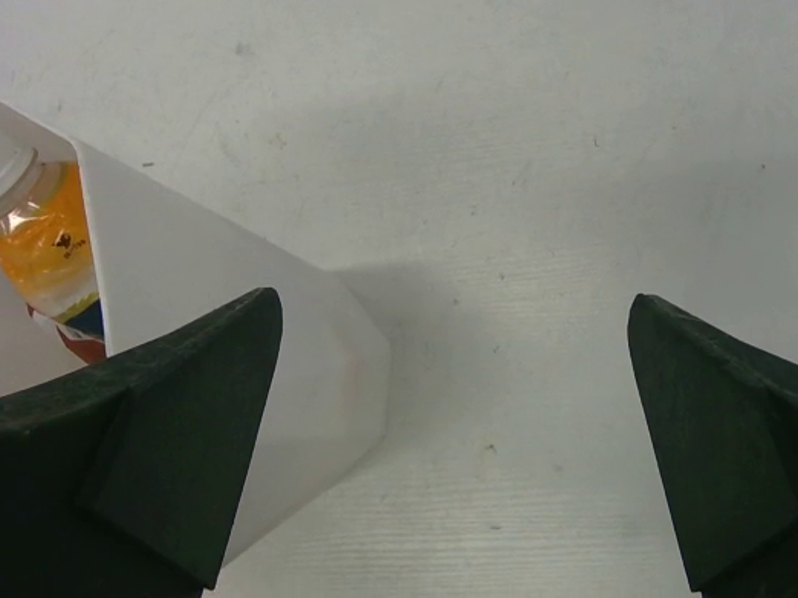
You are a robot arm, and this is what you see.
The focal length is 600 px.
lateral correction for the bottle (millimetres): left: 157
